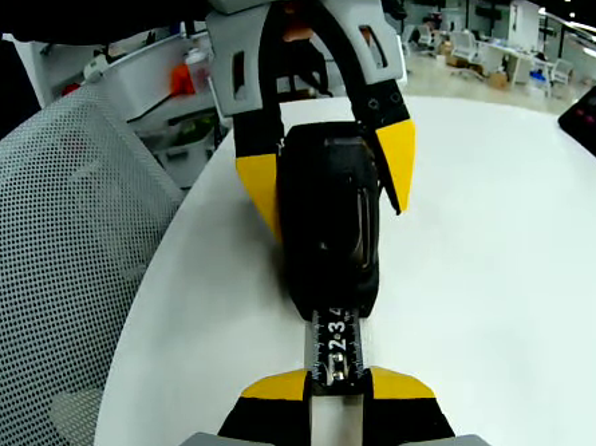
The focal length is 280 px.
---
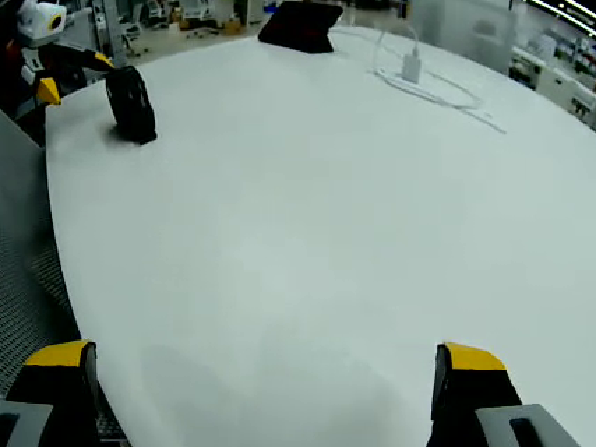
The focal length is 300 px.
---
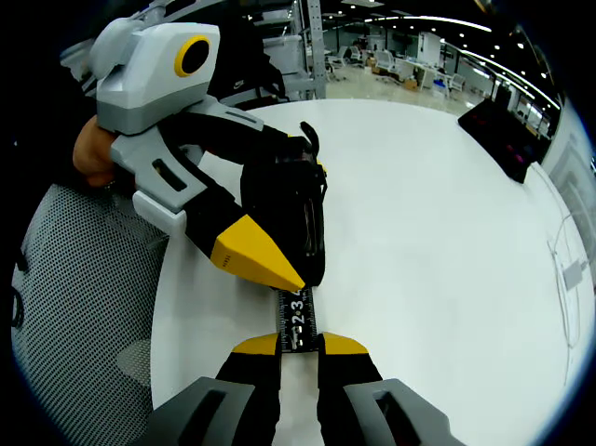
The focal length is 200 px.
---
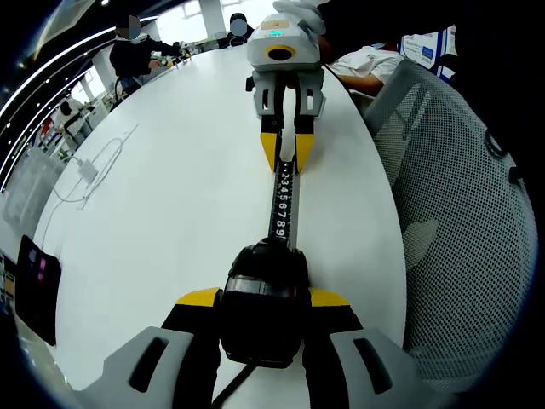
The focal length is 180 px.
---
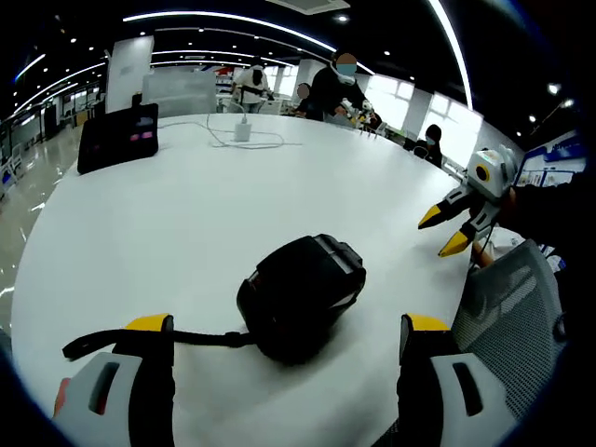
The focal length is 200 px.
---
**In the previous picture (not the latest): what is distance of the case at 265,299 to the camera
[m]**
~0.08 metres.

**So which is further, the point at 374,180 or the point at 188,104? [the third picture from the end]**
The point at 374,180.

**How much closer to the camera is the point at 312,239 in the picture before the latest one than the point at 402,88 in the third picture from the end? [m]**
2.39 metres.

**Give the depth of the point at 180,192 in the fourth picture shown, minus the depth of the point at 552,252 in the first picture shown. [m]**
0.08 metres.

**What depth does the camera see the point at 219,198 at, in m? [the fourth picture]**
~0.22 metres.

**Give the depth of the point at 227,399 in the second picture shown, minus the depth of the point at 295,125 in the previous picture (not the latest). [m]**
-0.05 metres.

